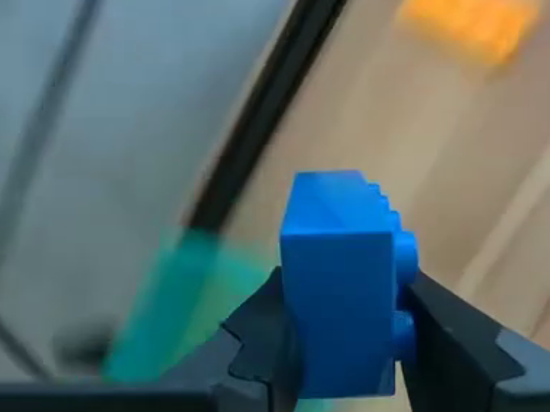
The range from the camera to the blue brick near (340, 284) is 8.5cm.
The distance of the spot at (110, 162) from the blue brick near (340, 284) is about 146.9cm.
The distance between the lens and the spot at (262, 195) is 31.9cm.
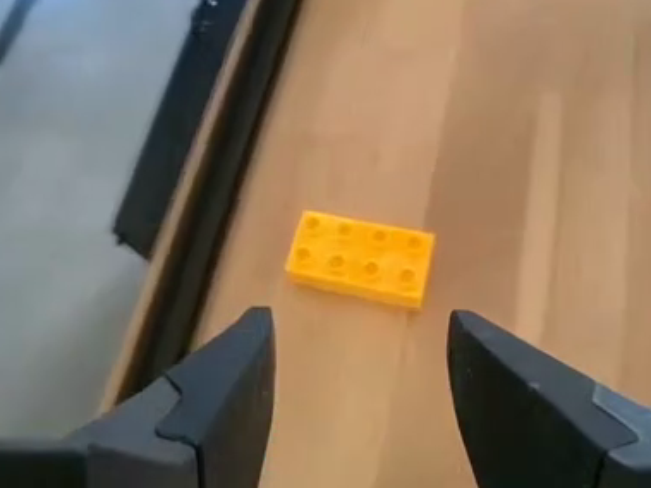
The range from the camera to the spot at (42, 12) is 166.6cm.
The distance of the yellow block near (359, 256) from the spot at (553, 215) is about 9.9cm.
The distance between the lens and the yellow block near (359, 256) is 26.2cm.
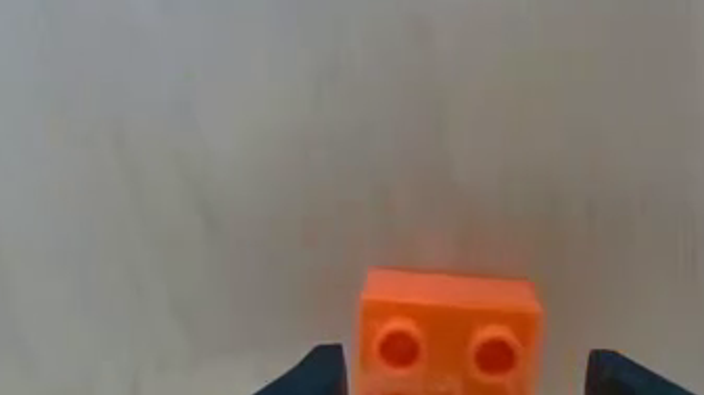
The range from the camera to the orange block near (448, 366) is 11.0cm.
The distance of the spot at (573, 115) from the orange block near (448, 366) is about 5.3cm.
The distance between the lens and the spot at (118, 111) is 13.6cm.
